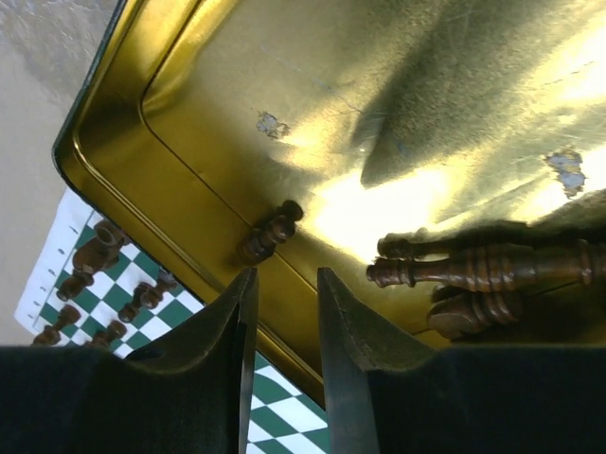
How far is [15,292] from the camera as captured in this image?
369mm

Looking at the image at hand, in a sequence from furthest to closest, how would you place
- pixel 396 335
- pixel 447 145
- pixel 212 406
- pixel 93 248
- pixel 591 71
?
pixel 93 248, pixel 447 145, pixel 591 71, pixel 396 335, pixel 212 406

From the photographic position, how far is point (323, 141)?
0.527 ft

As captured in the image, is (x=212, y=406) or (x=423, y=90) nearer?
(x=212, y=406)

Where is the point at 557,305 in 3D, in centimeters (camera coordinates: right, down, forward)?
(9.3, 2.9, 15.1)

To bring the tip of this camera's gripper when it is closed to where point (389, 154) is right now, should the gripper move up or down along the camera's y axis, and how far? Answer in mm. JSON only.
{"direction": "up", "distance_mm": 44}

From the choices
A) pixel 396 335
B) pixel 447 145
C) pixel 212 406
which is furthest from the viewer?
pixel 447 145

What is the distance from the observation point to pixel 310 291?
0.679 ft

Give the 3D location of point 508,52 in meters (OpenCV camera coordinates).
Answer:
(0.060, -0.051, 0.121)

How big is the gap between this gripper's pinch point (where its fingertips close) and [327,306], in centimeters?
3.7

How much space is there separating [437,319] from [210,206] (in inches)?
4.43

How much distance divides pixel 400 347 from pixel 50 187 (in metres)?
0.251

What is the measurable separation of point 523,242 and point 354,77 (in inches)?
3.43

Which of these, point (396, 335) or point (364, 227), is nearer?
point (396, 335)

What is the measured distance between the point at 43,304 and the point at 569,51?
41.0 cm

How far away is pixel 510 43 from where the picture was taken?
0.394 ft

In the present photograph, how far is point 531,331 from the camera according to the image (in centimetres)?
15.4

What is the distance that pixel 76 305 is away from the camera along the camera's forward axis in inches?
13.19

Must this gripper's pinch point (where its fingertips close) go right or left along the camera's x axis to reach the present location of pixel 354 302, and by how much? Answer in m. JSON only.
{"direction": "right", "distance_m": 0.019}

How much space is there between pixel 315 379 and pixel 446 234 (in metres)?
0.085

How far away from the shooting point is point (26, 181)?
10.06 inches

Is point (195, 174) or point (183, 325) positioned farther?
point (195, 174)

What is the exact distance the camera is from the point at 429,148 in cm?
14.7

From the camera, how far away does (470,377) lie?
3.3cm

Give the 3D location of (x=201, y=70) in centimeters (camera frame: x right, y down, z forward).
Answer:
(-4.0, -6.2, 16.1)

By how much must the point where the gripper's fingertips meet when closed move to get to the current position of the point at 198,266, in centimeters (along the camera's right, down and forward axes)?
(-3.8, -0.1, 2.2)

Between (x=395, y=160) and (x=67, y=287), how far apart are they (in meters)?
0.203
